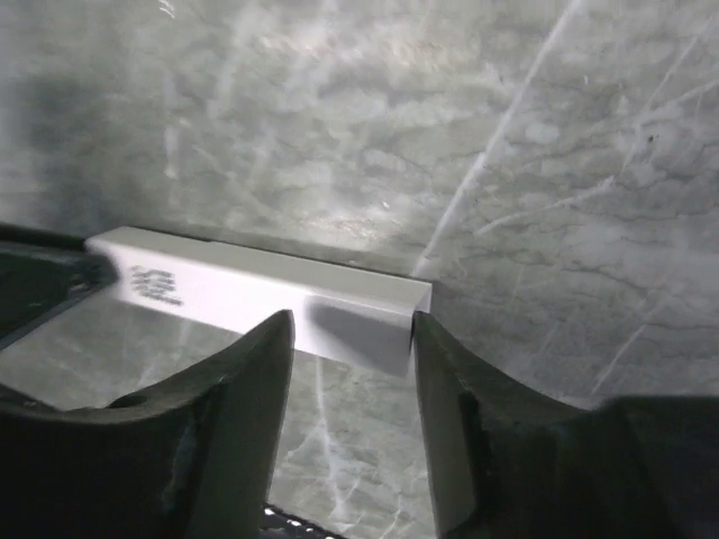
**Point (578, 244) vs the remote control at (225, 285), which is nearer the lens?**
It's point (578, 244).

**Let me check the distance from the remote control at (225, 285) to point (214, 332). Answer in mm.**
The distance is about 57 millimetres.

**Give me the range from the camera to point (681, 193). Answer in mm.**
Close to 132 millimetres.

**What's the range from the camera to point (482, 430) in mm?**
59 millimetres from the camera.

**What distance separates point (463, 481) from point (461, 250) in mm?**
About 103 millimetres.

